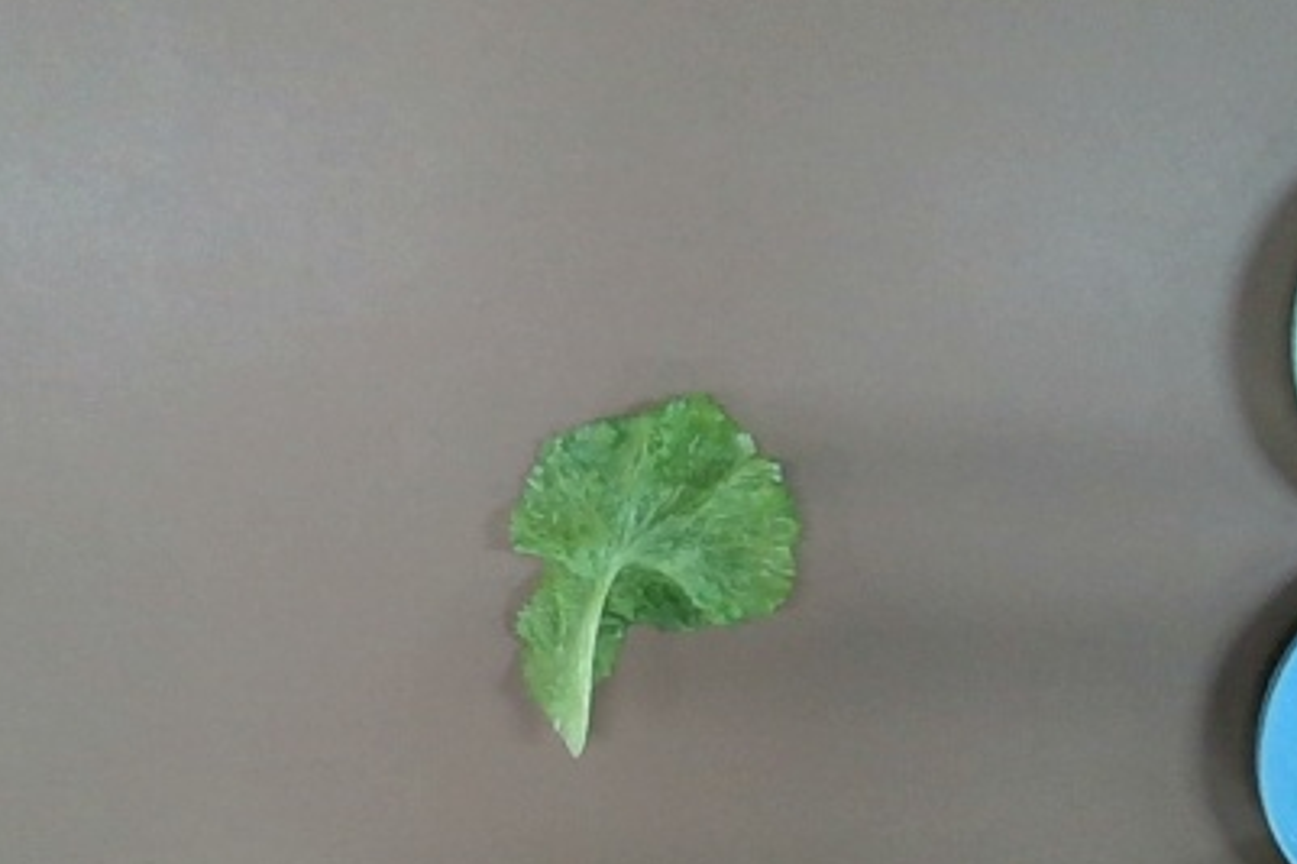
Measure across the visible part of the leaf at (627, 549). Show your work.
True size ≈ 14.0 cm
Endpoints: (519, 629), (759, 453)
Apparent size = √((759 - 519)² + (629 - 453)²) = 298 px
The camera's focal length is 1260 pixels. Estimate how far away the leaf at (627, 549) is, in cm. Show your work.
Depth = focal length × true size / apparent size = 1260 × 14.0 / 298 = 59.2 cm
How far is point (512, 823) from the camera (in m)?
0.620
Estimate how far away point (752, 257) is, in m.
0.579
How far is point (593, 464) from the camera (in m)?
0.583
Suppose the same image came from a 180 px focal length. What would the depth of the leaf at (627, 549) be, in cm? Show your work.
Depth = focal length × true size / apparent size = 180 × 14.0 / 298 = 8.5 cm
